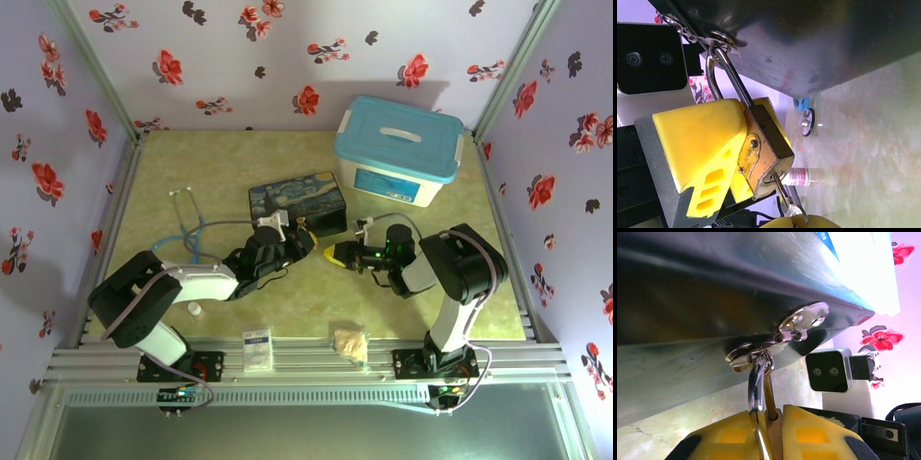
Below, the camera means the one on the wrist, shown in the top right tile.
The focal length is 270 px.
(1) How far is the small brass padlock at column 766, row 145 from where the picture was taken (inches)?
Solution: ~3.8 in
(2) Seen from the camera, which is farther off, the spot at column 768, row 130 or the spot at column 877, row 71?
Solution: the spot at column 877, row 71
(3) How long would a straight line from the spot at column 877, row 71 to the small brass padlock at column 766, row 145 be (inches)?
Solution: ~6.3 in
